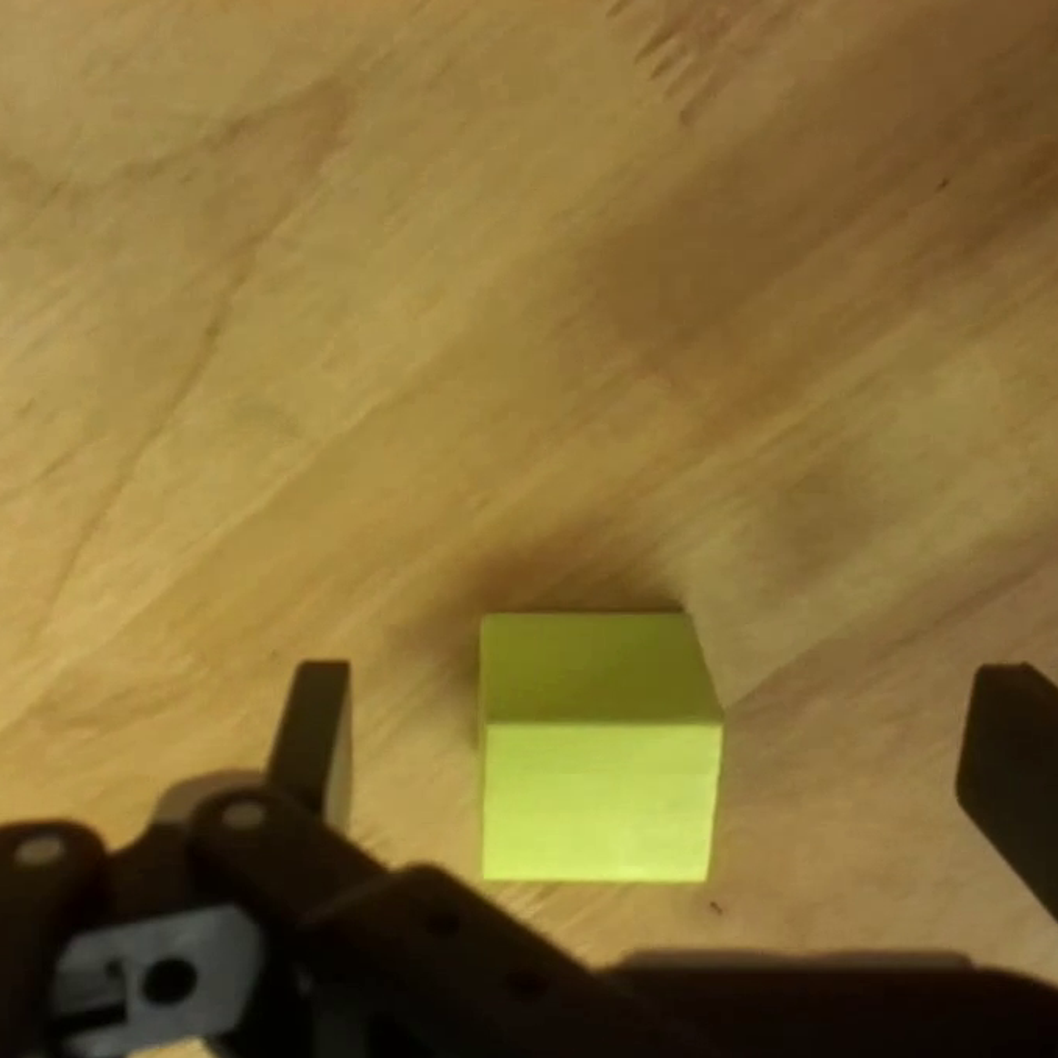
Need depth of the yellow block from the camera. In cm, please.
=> Approximately 16.7 centimeters.
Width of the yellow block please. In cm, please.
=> Probably around 3.5 centimeters.
